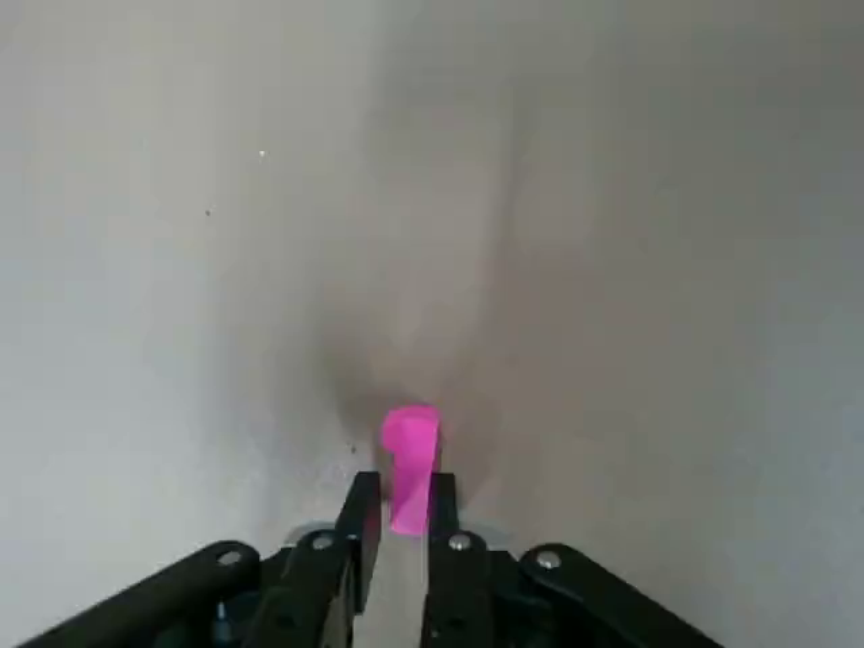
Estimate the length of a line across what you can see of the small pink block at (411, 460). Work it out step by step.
True span ≈ 3.9 cm
Endpoints: (411, 407), (411, 535)
Span in the image = 535 − 407 = 128 px
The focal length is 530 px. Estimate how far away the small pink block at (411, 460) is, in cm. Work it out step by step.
Distance from the camera = focal length × true span ÷ span in the image = 530 × 3.9 ÷ 128 = 16.1 cm
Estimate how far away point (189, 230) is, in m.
0.160
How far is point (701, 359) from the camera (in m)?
0.155
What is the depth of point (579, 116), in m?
0.146
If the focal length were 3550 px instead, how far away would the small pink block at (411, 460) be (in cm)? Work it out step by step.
Distance from the camera = focal length × true span ÷ span in the image = 3550 × 3.9 ÷ 128 = 108.2 cm
